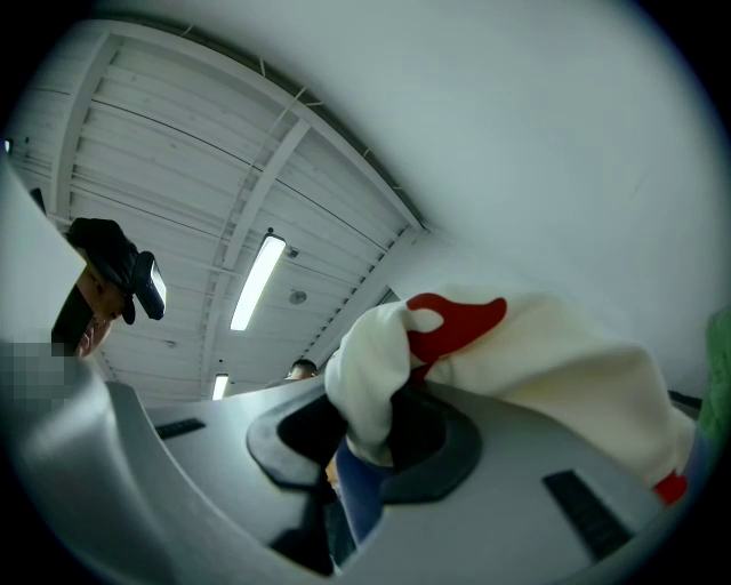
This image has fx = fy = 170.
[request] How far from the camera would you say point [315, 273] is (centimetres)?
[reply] About 238.5 centimetres.
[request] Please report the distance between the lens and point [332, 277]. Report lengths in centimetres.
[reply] About 258.1 centimetres.
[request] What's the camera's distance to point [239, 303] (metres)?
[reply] About 1.531 metres.
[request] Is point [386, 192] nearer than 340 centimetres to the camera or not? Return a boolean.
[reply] True
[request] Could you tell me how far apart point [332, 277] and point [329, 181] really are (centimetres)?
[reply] About 133.9 centimetres.
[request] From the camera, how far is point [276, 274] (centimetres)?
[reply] About 207.9 centimetres.
